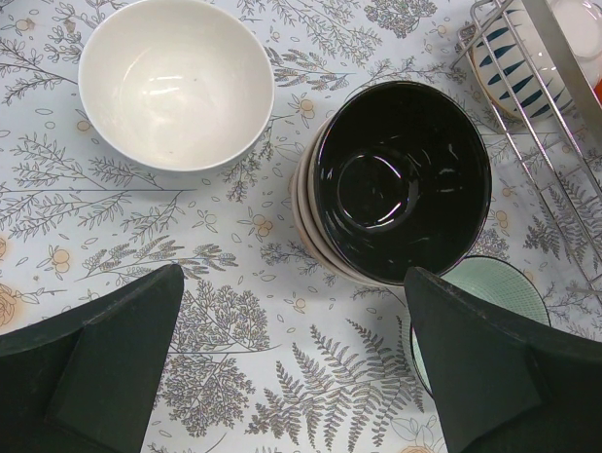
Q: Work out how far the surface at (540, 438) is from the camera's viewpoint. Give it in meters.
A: ~0.070 m
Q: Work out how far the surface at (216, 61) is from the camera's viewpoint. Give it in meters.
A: ~0.272 m
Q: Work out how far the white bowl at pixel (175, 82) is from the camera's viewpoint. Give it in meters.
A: ~0.278 m
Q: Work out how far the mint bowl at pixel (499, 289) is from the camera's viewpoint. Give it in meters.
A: ~0.289 m
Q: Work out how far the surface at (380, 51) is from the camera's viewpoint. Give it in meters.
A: ~0.347 m
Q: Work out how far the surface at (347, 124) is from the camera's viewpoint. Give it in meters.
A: ~0.215 m
